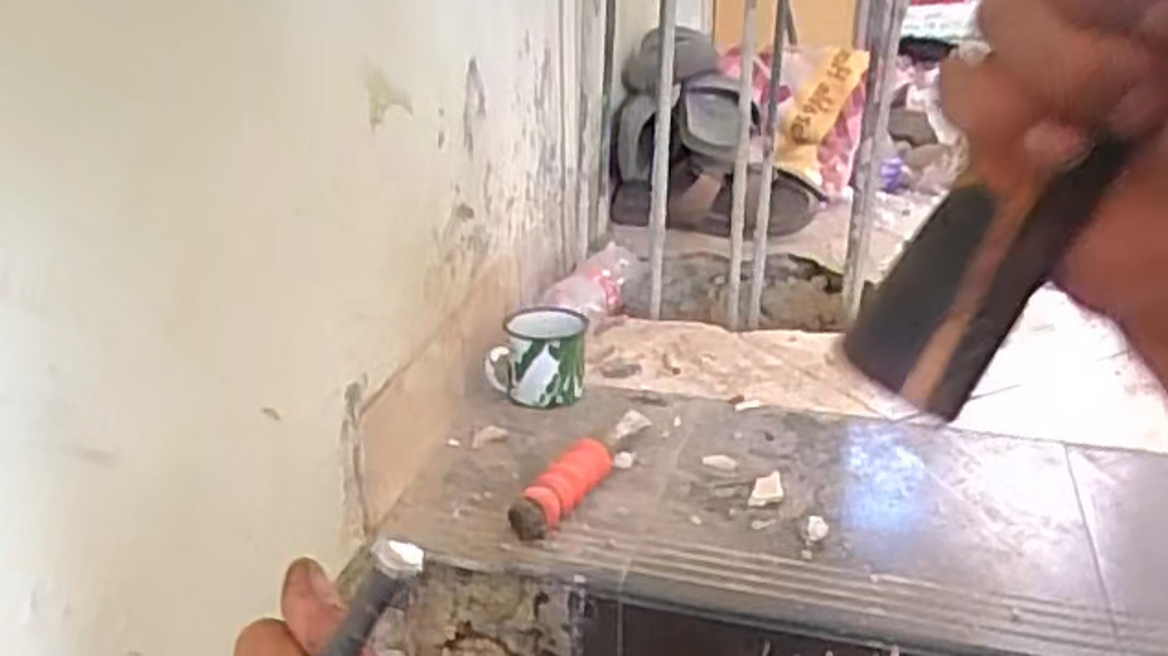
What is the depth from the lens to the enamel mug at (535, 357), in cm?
94.7
